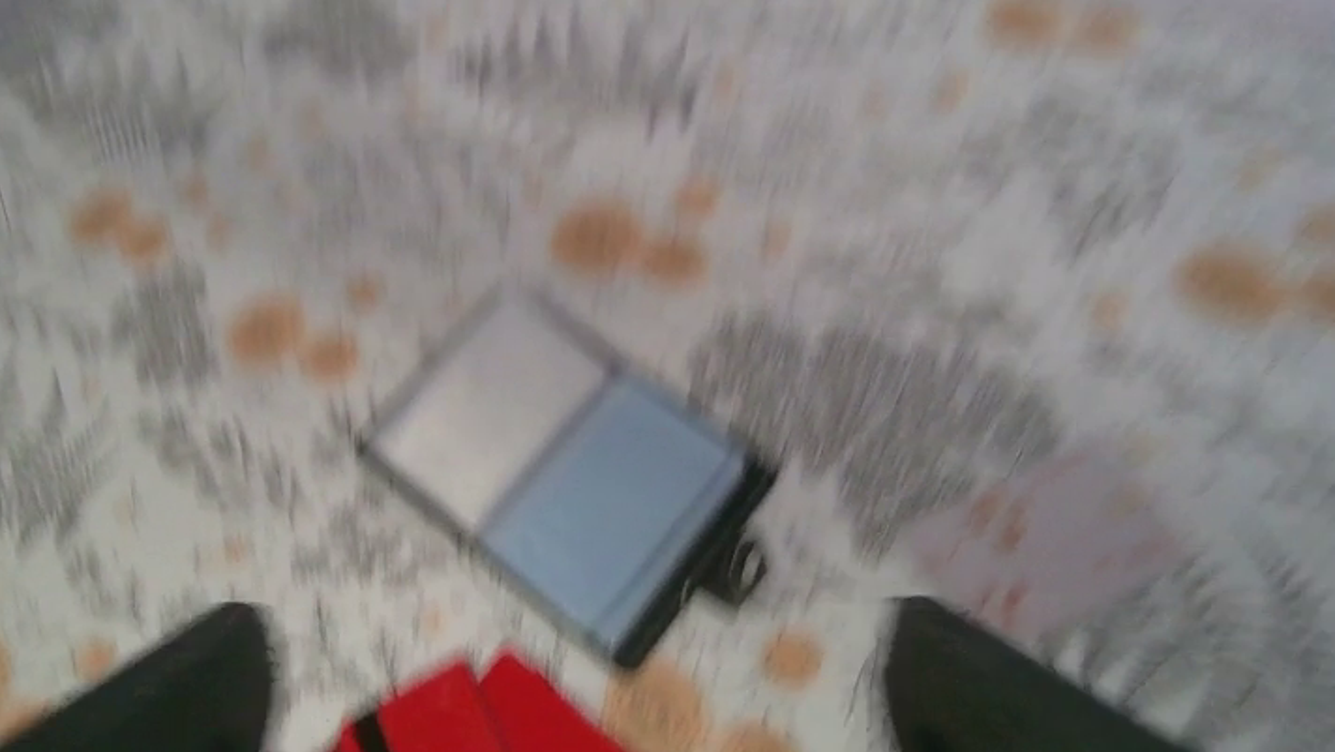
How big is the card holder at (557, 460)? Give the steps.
Actual size ~ 18.4 cm
Edge pixels: (436, 353), (737, 605)
Apparent size = sqrt((737 - 436)**2 + (605 - 353)**2) = 393 px
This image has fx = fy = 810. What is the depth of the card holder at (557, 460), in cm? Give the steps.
Depth = focal length * actual size / apparent size = 810 * 18.4 / 393 = 37.9 cm
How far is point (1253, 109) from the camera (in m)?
0.405
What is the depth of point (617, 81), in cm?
48.2
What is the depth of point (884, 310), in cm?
37.9
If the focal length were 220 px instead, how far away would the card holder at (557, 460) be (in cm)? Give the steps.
Depth = focal length * actual size / apparent size = 220 * 18.4 / 393 = 10.3 cm
